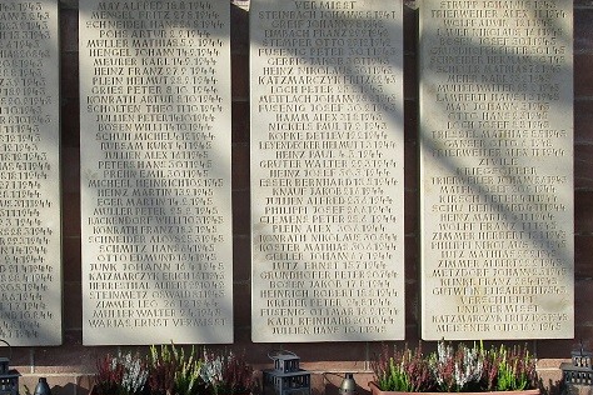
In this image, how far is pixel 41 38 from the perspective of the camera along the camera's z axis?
4793 millimetres

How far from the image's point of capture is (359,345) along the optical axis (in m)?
5.21

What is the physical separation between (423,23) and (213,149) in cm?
126

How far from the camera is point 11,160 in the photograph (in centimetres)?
478

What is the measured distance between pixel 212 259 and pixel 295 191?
0.55 metres

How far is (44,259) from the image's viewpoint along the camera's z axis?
4814 mm

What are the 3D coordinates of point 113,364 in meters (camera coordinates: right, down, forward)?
(-0.92, 0.84, 4.80)

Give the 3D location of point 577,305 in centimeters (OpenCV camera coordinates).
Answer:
(146, 57, 538)

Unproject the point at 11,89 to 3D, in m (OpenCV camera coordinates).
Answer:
(-1.44, -0.55, 4.78)

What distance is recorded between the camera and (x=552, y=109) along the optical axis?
205 inches

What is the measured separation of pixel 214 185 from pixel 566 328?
6.41ft

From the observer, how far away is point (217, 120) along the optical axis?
4.94 m

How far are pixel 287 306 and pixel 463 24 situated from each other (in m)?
1.72

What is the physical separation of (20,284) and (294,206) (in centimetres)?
145

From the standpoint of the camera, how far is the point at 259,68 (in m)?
4.98

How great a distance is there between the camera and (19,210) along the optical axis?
15.7 ft

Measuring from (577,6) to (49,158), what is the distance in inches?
114

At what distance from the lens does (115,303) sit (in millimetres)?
4884
